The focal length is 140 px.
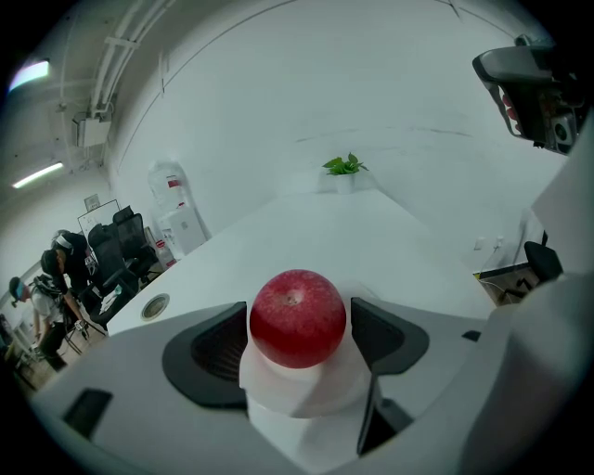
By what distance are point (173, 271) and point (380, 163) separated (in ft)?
3.125

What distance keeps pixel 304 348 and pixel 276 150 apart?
0.895 meters

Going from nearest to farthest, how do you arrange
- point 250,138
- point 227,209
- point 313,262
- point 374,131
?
point 313,262 < point 374,131 < point 250,138 < point 227,209

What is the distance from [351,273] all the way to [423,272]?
0.364 feet

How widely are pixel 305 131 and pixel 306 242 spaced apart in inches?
26.68

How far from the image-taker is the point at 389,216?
0.346 metres

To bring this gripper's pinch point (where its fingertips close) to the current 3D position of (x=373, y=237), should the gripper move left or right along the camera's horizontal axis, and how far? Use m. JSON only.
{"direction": "right", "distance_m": 0.151}

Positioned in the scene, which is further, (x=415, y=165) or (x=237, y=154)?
(x=237, y=154)

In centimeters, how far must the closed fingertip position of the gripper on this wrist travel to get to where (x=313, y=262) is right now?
13.5

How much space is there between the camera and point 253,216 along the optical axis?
0.593 meters

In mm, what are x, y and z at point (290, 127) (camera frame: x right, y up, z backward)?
(-42, 603, -665)

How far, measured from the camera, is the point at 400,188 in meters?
0.644

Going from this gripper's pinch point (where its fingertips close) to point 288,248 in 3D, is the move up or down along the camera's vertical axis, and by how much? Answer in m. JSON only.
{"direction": "up", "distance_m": 0.027}

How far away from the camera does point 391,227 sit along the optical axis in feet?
0.959

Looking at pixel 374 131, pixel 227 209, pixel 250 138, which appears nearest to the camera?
pixel 374 131

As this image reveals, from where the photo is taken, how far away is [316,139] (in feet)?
2.174

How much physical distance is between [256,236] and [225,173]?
0.793m

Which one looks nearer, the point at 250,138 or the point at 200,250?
the point at 200,250

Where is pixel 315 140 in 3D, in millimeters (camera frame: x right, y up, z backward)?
(94, 513, -666)

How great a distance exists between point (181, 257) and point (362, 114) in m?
1.747

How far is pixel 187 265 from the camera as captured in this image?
1.006ft

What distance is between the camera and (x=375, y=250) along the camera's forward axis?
236 mm

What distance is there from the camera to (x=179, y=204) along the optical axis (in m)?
1.060

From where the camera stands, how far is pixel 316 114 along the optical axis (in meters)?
0.600

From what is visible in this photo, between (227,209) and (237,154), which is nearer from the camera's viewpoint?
(237,154)

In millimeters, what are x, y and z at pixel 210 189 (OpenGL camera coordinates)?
(-714, 378, -1009)

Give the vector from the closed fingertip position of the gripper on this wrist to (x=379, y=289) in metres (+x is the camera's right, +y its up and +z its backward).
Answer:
(0.099, -0.018, -0.052)
